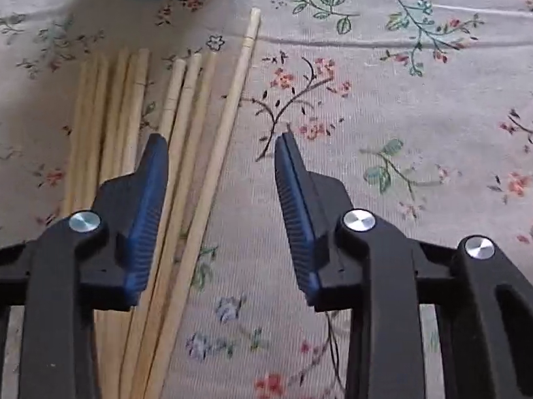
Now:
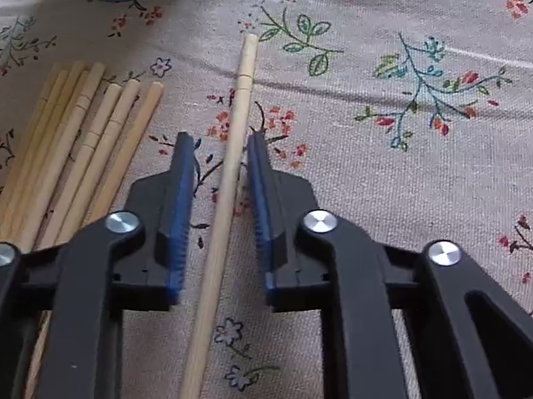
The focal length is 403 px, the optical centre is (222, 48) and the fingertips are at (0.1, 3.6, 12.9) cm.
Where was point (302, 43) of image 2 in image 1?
[327, 11]
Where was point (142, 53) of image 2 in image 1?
[195, 33]
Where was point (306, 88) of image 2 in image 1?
[338, 43]
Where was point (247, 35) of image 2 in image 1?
[282, 10]
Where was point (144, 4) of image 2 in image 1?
out of view
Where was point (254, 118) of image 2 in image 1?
[304, 69]
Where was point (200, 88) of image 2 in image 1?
[254, 53]
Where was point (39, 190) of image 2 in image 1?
[121, 160]
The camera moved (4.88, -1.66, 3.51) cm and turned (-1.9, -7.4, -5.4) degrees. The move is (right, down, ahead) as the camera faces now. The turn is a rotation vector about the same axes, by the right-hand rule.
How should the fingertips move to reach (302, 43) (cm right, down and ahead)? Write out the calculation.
In image 1: (327, 11)
Lens distortion: small
Without the rotation = (327, 11) rotated by (1.9, 7.4, 5.4) degrees = (389, 9)
Disparity in x = 389 − 302 = 87 px
Pixels from centre = 389 − 222 = 167 px
Depth = (focal length × move right − pixels from centre × move ahead) ÷ disparity = (403 × 4.88 − 167 × 3.51) ÷ 87 = (1966.64 − 586.17) ÷ 87 = 1380.47 ÷ 87 = 15.9 cm
Right of the camera = (x − centre x) × depth ÷ focal length = (302 − 222) × 15.9 ÷ 403 = 3.2 cm
Down from the camera = (y − centre y) × depth ÷ focal length = (43 − 48) × 15.9 ÷ 403 = -0.2 cm
From the fingertips = (right, down, depth) − fingertips = (3.2, -0.2, 15.9) − (0.1, 3.6, 12.9) = (3.1, -3.8, 3.0) cm
Between the fingers? no
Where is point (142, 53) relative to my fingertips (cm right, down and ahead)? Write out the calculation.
In image 1: (195, 33)
Lens distortion: small
Without the rotation = (195, 33) rotated by (1.9, 7.4, 5.4) degrees = (249, 20)
Disparity in x = 249 − 142 = 107 px
Pixels from centre = 249 − 222 = 27 px
Depth = (focal length × move right − pixels from centre × move ahead) ÷ disparity = (403 × 4.88 − 27 × 3.51) ÷ 107 = (1966.64 − 94.77) ÷ 107 = 1871.87 ÷ 107 = 17.5 cm
Right of the camera = (x − centre x) × depth ÷ focal length = (142 − 222) × 17.5 ÷ 403 = -3.5 cm
Down from the camera = (y − centre y) × depth ÷ focal length = (53 − 48) × 17.5 ÷ 403 = 0.2 cm
From the fingertips = (right, down, depth) − fingertips = (-3.5, 0.2, 17.5) − (0.1, 3.6, 12.9) = (-3.6, -3.4, 4.6) cm
Between the fingers? no
